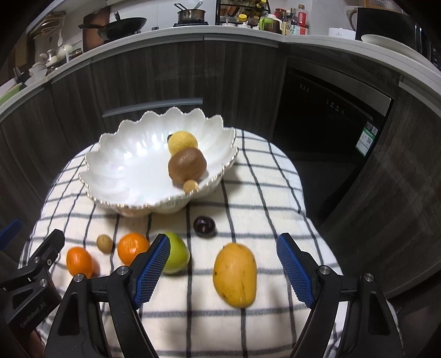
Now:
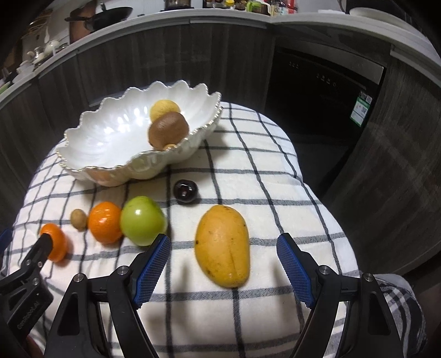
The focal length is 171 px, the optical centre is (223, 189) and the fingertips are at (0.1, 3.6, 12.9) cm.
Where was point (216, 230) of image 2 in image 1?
[231, 265]
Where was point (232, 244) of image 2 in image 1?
[243, 276]
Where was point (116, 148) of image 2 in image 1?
[136, 175]
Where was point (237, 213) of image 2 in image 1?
[248, 250]
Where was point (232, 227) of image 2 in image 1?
[244, 263]
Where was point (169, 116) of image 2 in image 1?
[188, 152]
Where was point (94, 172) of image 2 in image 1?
[123, 208]
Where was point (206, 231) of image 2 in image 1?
[223, 265]
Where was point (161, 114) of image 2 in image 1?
[181, 148]
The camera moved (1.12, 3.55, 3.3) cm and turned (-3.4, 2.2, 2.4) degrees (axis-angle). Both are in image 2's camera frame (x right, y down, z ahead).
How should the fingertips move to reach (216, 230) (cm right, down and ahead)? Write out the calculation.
In image 1: (231, 265)
Lens distortion: too large to triangulate
Depth ≈ 14.0 cm
Right of the camera = (x − centre x) × depth ÷ focal length = (216 − 223) × 14.0 ÷ 171 = -0.6 cm
Down from the camera = (y − centre y) × depth ÷ focal length = (230 − 189) × 14.0 ÷ 171 = 3.4 cm
Offset = (right, down, depth) − fingertips = (-0.6, 3.4, 14.0) − (0.1, 3.6, 12.9) = (-0.7, -0.2, 1.1) cm
Between the fingers? maybe
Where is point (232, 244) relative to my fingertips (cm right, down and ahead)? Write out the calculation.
In image 1: (243, 276)
Lens distortion: too large to triangulate
Depth ≈ 13.4 cm
Right of the camera ≈ 0.7 cm
Down from the camera ≈ 4.5 cm
Offset = (right, down, depth) − fingertips = (0.7, 4.5, 13.4) − (0.1, 3.6, 12.9) = (0.6, 0.9, 0.5) cm
Between the fingers? yes
